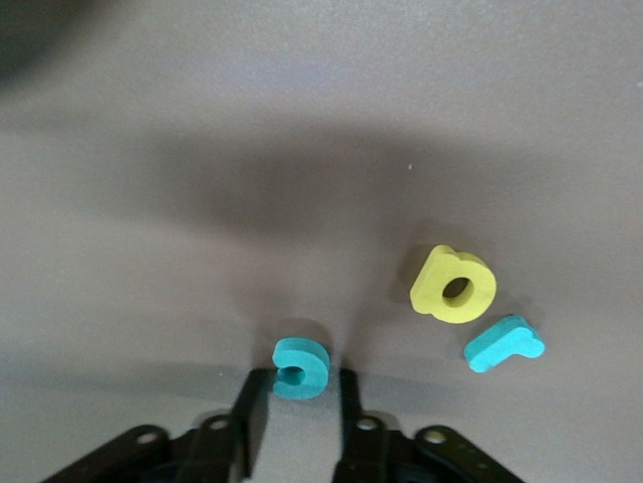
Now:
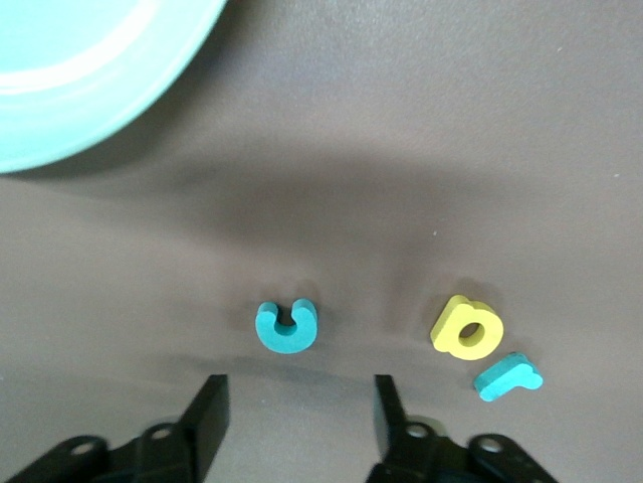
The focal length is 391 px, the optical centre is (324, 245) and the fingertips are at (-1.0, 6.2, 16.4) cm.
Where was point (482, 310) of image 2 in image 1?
[470, 262]
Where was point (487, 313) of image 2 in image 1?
[476, 265]
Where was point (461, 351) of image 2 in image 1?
[446, 313]
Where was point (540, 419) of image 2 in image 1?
[541, 392]
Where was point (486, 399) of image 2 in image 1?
[478, 370]
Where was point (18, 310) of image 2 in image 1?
out of view
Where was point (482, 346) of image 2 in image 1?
[471, 306]
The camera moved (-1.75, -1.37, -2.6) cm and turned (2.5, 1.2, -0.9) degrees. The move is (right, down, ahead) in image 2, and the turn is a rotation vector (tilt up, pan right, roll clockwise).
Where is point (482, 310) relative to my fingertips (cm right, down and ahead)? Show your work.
In image 1: (470, 262)
Lens distortion: small
With the camera's turn undone = (470, 262) rotated by (-2.5, -1.2, 0.9) degrees = (461, 281)
Disparity in y = 281 − 310 = -29 px
Pixels from centre = 281 − 245 = 36 px
Depth = (focal length × move down − pixels from centre × move ahead) / disparity = (391 × (-1.37) − 36 × (-2.6)) / (-29) = (-535.67 − (-93.6)) / (-29) = -442.07 / (-29) = 15.2 cm
Right of the camera = (x − centre x) × depth / focal length = (482 − 324) × 15.2 / 391 = 6.1 cm
Down from the camera = (y − centre y) × depth / focal length = (310 − 245) × 15.2 / 391 = 2.5 cm
Offset = (right, down, depth) − fingertips = (6.1, 2.5, 15.2) − (-1.0, 6.2, 16.4) = (7.1, -3.7, -1.2) cm
Between the fingers? no
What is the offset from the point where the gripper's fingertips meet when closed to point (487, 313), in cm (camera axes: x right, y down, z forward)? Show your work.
In image 1: (476, 265)
Lens distortion: small
With the camera's turn undone = (476, 265) rotated by (-2.5, -1.2, 0.9) degrees = (467, 284)
Disparity in y = 284 − 313 = -29 px
Pixels from centre = 284 − 245 = 39 px
Depth = (focal length × move down − pixels from centre × move ahead) / disparity = (391 × (-1.37) − 39 × (-2.6)) / (-29) = (-535.67 − (-101.4)) / (-29) = -434.27 / (-29) = 15.0 cm
Right of the camera = (x − centre x) × depth / focal length = (487 − 324) × 15.0 / 391 = 6.3 cm
Down from the camera = (y − centre y) × depth / focal length = (313 − 245) × 15.0 / 391 = 2.6 cm
Offset = (right, down, depth) − fingertips = (6.3, 2.6, 15.0) − (-1.0, 6.2, 16.4) = (7.3, -3.6, -1.4) cm
Between the fingers? no
